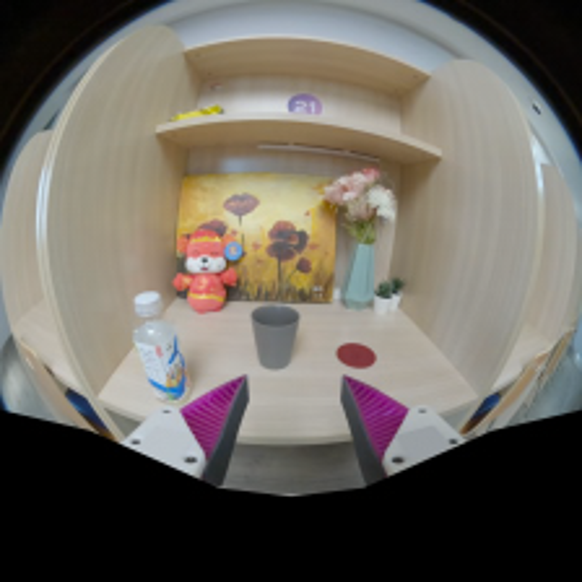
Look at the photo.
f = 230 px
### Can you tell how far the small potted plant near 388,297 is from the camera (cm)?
65.0

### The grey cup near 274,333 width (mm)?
67

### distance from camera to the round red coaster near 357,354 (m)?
0.470

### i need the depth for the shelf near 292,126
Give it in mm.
435

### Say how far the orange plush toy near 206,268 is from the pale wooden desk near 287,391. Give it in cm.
37.1

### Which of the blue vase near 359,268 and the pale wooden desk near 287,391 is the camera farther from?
blue vase

